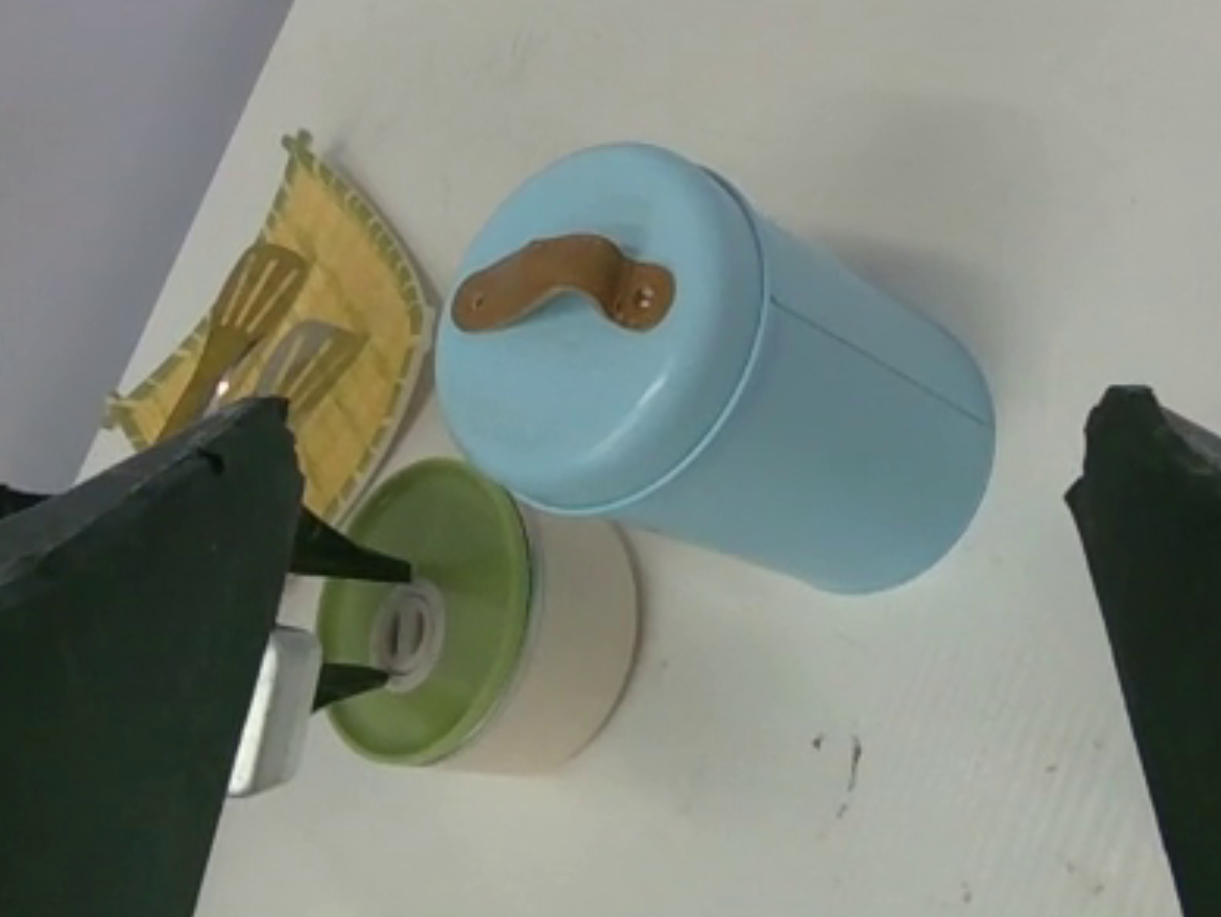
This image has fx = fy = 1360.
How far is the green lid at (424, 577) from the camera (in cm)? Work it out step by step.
Actual size ≈ 11.3 cm
Opposite edges: (424, 461), (424, 762)
Size in pixels = 762 - 461 = 301 px
Depth = focal length · actual size / size in pixels = 1360 · 11.3 / 301 = 51.1 cm
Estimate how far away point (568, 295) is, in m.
0.375
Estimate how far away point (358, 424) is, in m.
0.680
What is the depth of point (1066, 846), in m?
0.400
